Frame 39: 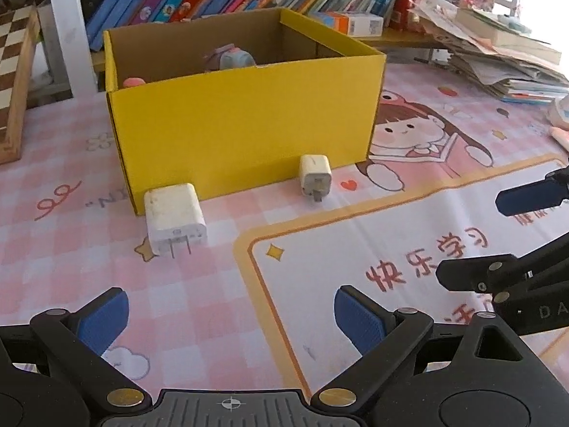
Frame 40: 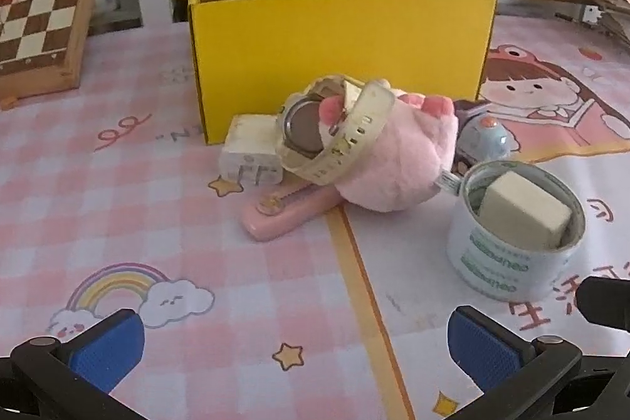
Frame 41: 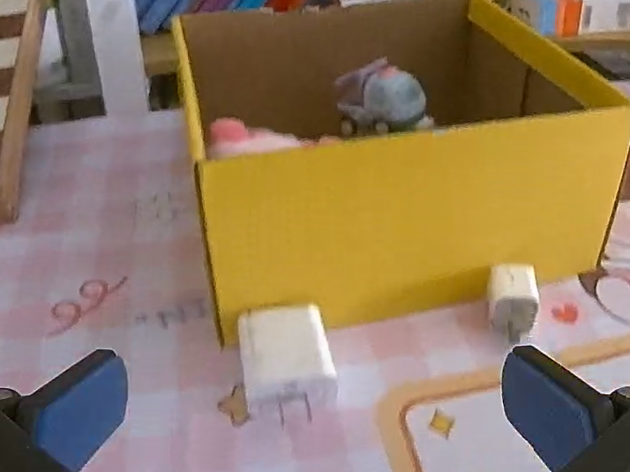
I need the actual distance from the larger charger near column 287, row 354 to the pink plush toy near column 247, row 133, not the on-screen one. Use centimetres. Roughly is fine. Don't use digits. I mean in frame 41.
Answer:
Thirteen centimetres.
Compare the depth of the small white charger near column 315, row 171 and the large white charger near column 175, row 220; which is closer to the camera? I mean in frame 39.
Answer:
The large white charger.
